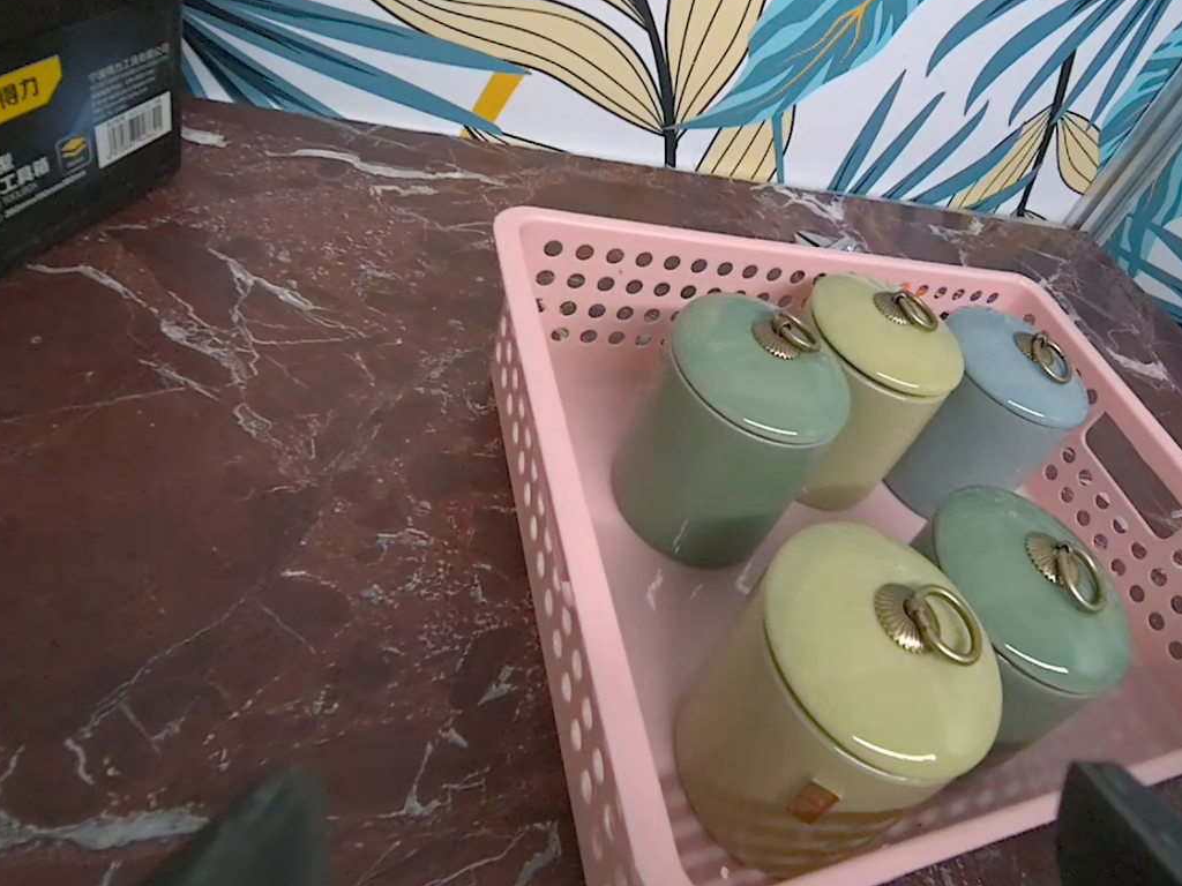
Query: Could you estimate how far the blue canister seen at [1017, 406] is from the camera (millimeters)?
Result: About 370 mm
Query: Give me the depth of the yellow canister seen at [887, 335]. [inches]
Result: About 13.9 in
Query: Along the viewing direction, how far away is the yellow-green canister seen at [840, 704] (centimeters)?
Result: About 21.6 cm
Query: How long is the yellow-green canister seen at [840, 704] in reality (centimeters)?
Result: About 11.4 cm
